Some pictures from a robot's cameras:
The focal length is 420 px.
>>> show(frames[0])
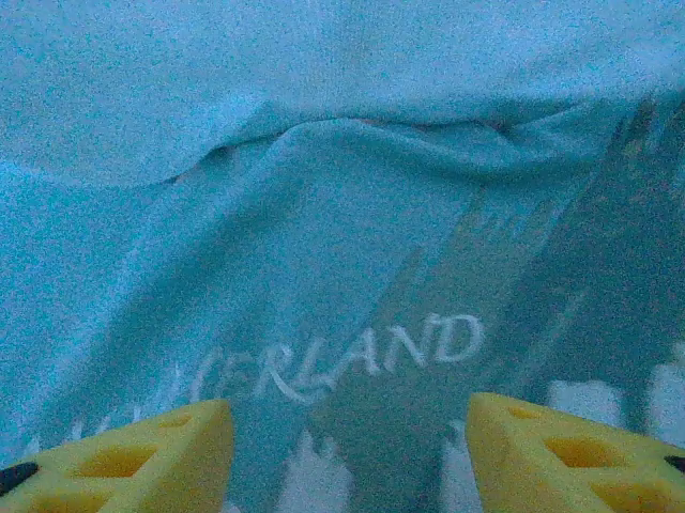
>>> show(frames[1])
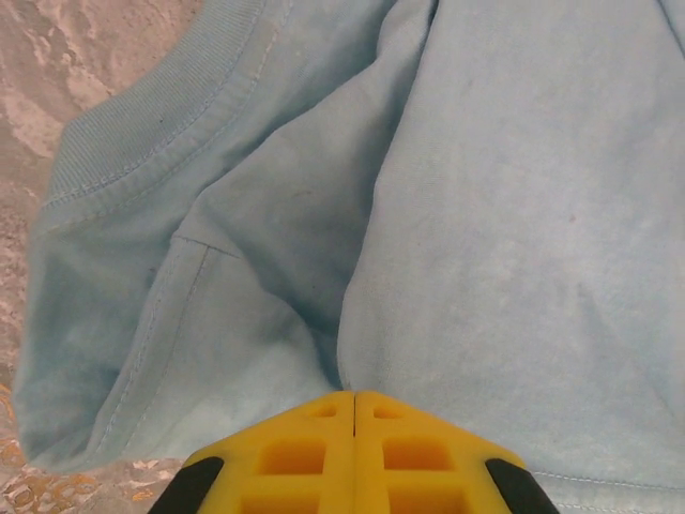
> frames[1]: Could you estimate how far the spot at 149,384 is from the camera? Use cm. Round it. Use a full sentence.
The camera depth at the spot at 149,384 is 11 cm.
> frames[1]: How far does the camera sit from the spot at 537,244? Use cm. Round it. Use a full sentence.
The z-distance from the camera to the spot at 537,244 is 14 cm.
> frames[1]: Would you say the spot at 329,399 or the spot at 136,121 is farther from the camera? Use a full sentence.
Between the spot at 136,121 and the spot at 329,399, the one that lies farther from the camera is the spot at 136,121.
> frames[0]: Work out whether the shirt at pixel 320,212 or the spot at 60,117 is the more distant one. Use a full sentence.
Of the shirt at pixel 320,212 and the spot at 60,117, the one farther from the camera is the spot at 60,117.
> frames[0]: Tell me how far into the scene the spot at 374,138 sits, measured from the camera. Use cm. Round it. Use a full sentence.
The range from the camera to the spot at 374,138 is 17 cm.
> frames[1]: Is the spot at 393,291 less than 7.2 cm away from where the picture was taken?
No.
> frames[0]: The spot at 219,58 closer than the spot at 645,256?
No.
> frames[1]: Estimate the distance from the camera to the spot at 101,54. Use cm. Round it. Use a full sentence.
Looking through the camera, the spot at 101,54 is about 12 cm away.
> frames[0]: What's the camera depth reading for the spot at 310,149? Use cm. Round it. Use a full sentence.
Seen from the camera, the spot at 310,149 lies at a depth of 17 cm.
